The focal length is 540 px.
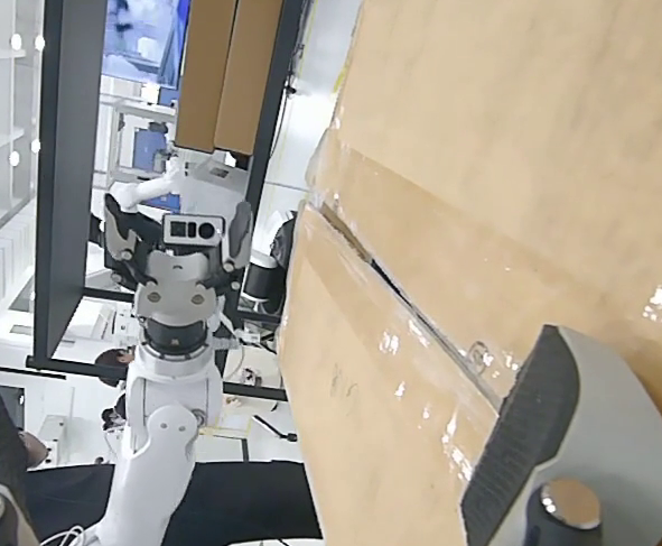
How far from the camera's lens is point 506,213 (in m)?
0.139

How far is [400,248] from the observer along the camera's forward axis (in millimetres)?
197

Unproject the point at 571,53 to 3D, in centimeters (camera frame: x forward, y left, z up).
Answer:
(12.3, -5.2, 4.7)

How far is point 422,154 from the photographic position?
18.9 centimetres

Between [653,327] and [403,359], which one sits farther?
[403,359]

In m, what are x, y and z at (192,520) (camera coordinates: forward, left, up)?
(0.850, 0.224, -0.405)

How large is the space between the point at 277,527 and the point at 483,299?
0.859 m

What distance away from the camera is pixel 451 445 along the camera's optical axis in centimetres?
15.1

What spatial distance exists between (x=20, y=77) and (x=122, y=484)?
20.414 feet

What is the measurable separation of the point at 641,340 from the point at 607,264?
16mm

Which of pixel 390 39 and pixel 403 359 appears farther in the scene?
pixel 390 39

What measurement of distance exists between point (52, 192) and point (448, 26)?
0.754 meters

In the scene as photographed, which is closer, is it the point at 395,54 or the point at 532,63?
the point at 532,63

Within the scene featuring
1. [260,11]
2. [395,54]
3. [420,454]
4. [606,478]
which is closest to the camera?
[606,478]

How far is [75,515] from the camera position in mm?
809

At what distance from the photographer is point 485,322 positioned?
142 millimetres

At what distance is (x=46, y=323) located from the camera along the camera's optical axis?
0.857 metres

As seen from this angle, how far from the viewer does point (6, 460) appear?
8.6 centimetres

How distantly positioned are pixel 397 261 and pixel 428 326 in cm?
3.4

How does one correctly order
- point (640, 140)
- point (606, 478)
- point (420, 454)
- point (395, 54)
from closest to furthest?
point (606, 478), point (640, 140), point (420, 454), point (395, 54)

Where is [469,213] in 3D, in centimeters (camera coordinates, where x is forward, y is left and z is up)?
(15.6, -3.9, 1.6)

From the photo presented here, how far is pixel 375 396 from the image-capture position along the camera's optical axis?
202mm

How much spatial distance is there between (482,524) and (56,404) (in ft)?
15.253
